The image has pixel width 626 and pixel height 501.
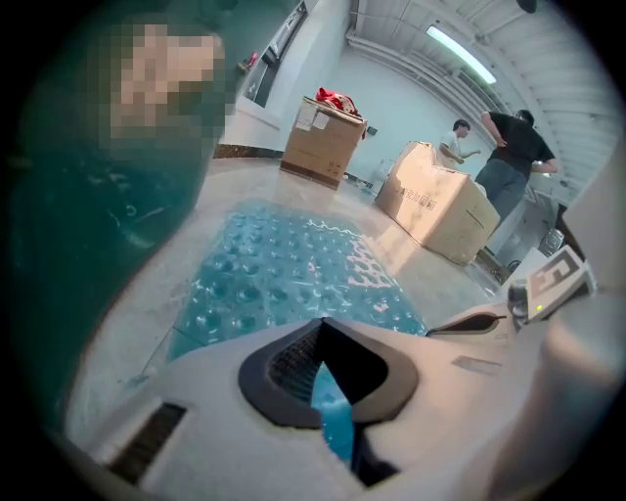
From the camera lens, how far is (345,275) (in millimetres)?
293

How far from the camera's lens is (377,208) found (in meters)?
1.082

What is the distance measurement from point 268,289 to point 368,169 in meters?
3.157

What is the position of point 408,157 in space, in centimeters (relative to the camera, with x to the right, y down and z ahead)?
(71.3, -73.4, 95.9)

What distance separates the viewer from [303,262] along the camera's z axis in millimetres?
278

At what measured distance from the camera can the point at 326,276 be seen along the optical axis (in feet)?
0.883

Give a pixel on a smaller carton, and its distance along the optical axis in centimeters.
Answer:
(322, 147), 88.8 centimeters

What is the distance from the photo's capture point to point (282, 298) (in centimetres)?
19.8

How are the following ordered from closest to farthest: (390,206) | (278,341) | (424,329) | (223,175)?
(278,341) < (424,329) < (223,175) < (390,206)

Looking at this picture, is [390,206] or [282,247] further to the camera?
[390,206]

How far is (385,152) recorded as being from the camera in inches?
96.09

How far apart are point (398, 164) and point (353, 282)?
4.109 feet

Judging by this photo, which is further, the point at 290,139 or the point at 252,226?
the point at 290,139

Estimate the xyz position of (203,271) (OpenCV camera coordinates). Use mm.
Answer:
(-166, 33, 179)

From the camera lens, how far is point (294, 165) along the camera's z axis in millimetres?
966

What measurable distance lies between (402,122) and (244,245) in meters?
3.463

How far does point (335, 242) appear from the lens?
38.9 cm

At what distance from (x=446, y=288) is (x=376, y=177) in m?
2.889
